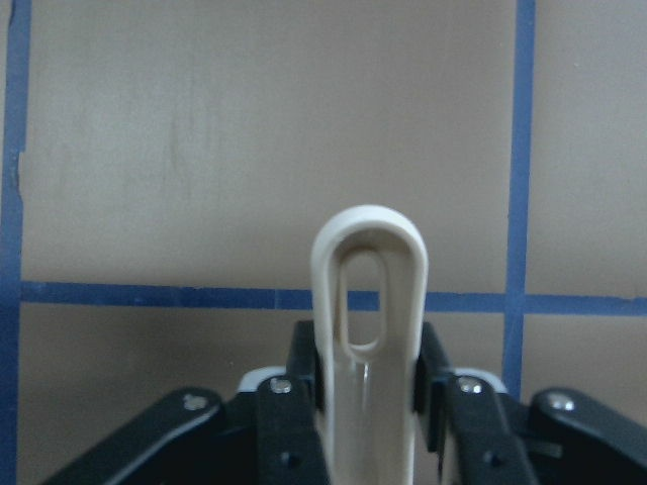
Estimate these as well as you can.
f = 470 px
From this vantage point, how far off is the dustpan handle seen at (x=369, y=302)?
0.228 meters
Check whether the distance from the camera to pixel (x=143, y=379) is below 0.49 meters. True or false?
true
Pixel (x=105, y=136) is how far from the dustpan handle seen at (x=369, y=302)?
0.149 meters
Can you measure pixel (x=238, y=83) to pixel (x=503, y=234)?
0.150 meters
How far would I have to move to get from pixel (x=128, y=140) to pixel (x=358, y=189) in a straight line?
0.112 meters
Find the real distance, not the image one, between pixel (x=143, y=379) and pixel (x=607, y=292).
0.232 meters
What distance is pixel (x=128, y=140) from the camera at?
0.222 meters
